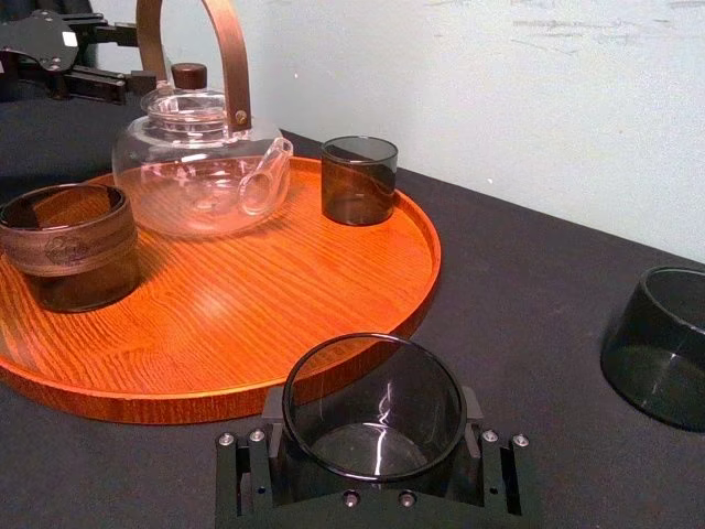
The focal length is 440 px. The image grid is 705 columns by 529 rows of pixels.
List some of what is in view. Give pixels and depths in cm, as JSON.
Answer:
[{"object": "banded cup", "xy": [67, 245], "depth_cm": 23.7}, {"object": "spare cup", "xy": [659, 342], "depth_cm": 21.2}, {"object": "smoked cup", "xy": [359, 180], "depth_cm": 35.8}]

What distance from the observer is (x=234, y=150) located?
0.321 meters

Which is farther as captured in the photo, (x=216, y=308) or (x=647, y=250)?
(x=647, y=250)

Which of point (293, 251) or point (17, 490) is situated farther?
point (293, 251)

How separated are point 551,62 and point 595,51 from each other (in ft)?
0.118

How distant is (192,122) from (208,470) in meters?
0.238

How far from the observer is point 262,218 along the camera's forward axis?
0.351 meters

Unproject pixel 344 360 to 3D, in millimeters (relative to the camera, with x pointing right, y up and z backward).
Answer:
(-5, -39, -187)

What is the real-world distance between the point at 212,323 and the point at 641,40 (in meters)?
0.393

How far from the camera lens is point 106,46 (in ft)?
2.889

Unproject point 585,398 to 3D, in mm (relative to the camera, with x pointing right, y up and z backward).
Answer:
(126, -69, -235)

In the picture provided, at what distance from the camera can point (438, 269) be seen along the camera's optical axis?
305 millimetres

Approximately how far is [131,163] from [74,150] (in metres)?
0.275

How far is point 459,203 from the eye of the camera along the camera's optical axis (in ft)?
1.458

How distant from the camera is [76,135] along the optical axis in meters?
0.573

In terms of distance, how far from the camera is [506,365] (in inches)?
9.97

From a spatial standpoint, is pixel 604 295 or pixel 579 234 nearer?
pixel 604 295

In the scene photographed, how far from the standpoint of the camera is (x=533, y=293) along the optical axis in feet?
1.035
